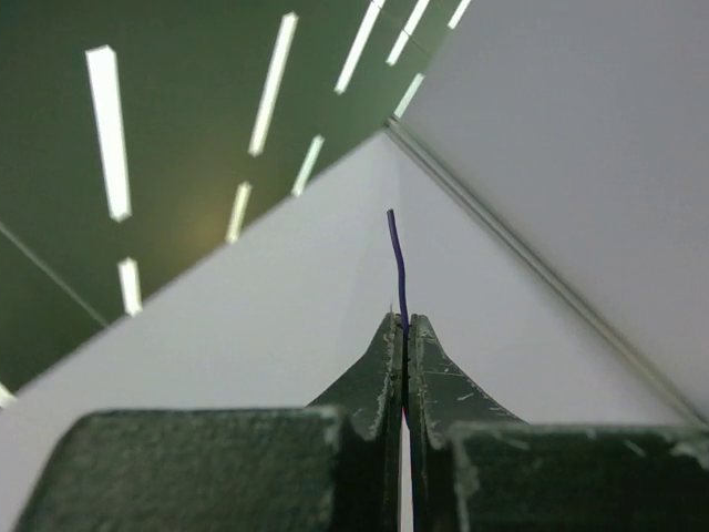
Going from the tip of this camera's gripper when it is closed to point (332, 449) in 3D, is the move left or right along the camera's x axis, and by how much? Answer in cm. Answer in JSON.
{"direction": "left", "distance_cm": 1.8}

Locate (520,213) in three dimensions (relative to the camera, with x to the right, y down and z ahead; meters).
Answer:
(0.345, -0.109, 0.963)

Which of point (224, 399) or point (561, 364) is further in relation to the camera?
point (561, 364)

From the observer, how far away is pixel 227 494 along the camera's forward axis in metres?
0.03

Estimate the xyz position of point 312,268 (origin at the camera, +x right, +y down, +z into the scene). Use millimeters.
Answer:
(-69, 5, 842)

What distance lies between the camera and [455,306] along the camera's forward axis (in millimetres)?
903

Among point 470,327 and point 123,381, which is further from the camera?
point 470,327

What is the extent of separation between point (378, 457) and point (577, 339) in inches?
41.23

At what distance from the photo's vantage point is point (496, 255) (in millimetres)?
995

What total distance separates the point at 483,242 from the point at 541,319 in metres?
0.20

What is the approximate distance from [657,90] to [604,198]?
0.21m

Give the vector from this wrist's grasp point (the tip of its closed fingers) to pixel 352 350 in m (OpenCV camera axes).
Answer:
(-0.017, 0.121, 0.651)

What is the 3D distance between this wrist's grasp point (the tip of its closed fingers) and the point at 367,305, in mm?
698

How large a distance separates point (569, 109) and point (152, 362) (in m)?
0.76

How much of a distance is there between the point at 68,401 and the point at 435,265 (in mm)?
620

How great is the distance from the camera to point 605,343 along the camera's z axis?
38.87 inches

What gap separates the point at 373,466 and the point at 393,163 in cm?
99.4

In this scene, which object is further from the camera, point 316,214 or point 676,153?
point 316,214

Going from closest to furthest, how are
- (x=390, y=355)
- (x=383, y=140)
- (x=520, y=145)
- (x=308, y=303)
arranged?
1. (x=390, y=355)
2. (x=308, y=303)
3. (x=520, y=145)
4. (x=383, y=140)

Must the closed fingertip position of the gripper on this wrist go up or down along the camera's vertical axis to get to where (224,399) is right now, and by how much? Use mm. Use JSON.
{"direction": "down", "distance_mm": 172}

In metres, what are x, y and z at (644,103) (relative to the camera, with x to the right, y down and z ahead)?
(0.446, -0.251, 0.688)

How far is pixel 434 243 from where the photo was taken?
3.127 ft

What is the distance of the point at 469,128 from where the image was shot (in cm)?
92.6

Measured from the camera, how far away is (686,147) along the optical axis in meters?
0.68

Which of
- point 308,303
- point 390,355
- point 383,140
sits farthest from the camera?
point 383,140

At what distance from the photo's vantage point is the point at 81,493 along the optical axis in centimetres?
3.2

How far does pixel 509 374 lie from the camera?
0.88 m
